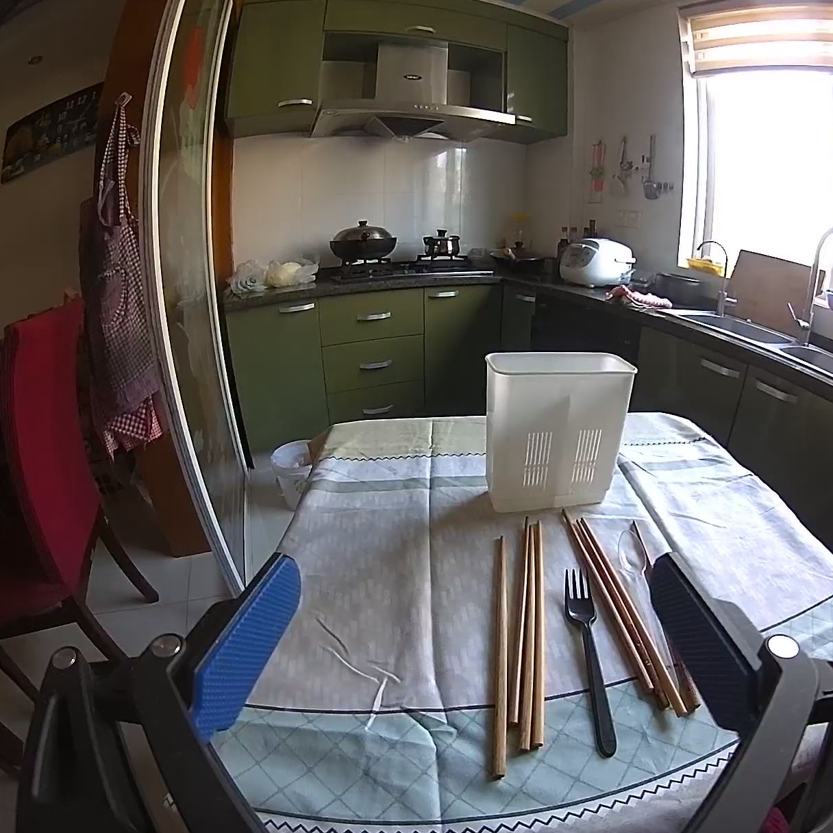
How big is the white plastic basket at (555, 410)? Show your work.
Actual span ≈ 16.3 cm
Opposite edges: (561, 353), (561, 506)
Span in pixels = 506 − 353 = 153 px
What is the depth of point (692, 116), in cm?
126.5
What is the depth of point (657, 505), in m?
0.45
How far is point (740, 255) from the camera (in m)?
1.30
